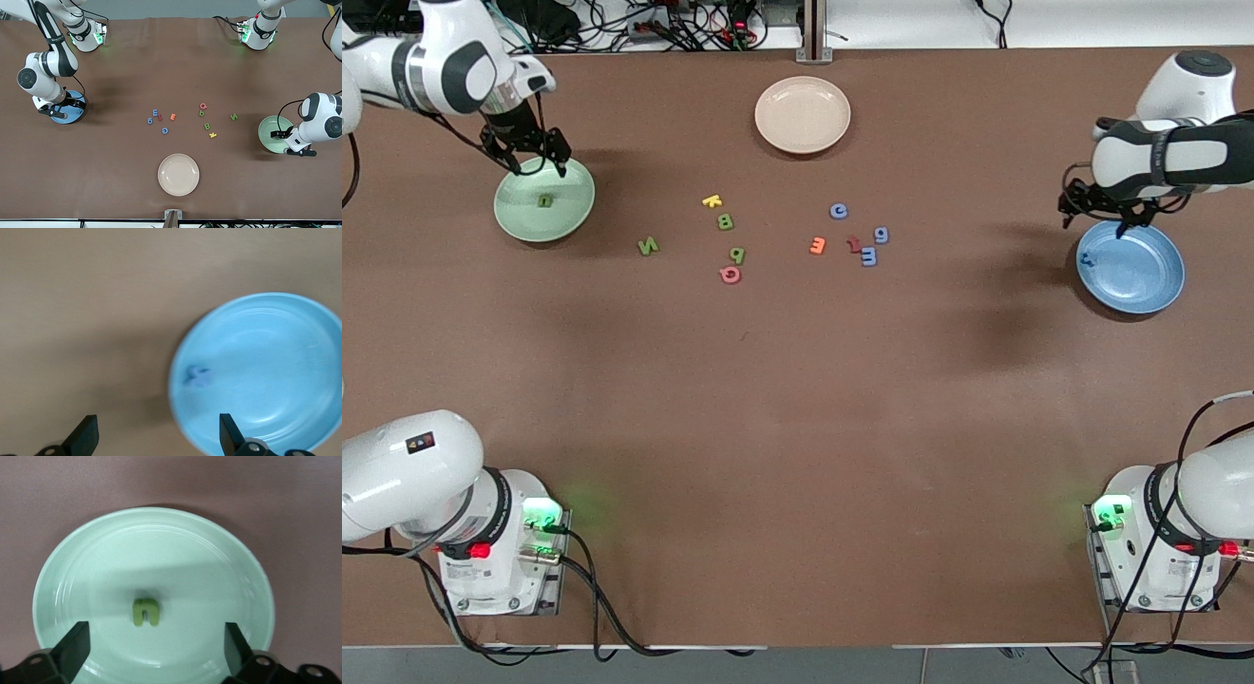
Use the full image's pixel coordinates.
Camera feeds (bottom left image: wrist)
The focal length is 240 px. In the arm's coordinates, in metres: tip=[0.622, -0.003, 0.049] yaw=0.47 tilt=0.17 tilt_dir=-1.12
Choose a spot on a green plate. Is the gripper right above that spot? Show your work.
Green plate: pixel (218, 556)
Spot straight below the gripper: (160, 601)
Error right in the image ≈ 0.051 m
Error up in the image ≈ 0.043 m
Image right, in the arm's axes = (cos(yaw), sin(yaw)) = (cos(0.47), sin(0.47)) = (0.892, 0.453)
Image up, in the arm's axes = (-sin(yaw), cos(yaw)) = (-0.453, 0.892)
Move = error right × image right + error up × image up = 0.051 × (0.892, 0.453) + 0.043 × (-0.453, 0.892) = (0.026, 0.061) m
Goal = tip + move = (0.622, -0.003) + (0.026, 0.061) = (0.648, 0.058) m
Length of the move = √(0.026² + 0.061²) = 0.066 m
Lined up (within 0.02 m)? 0.066 ≥ 0.02, so no
